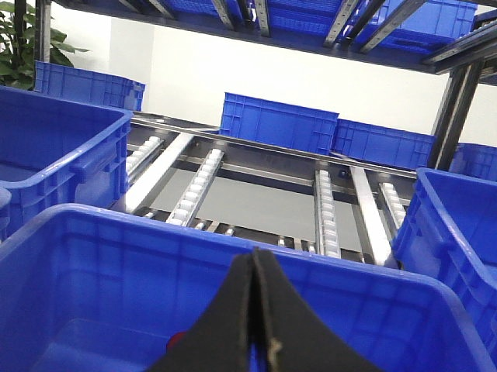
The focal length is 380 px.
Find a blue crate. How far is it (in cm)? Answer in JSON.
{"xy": [254, 119], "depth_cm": 141.8}
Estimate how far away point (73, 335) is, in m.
0.455
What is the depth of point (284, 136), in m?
1.420
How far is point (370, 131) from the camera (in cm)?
172.6
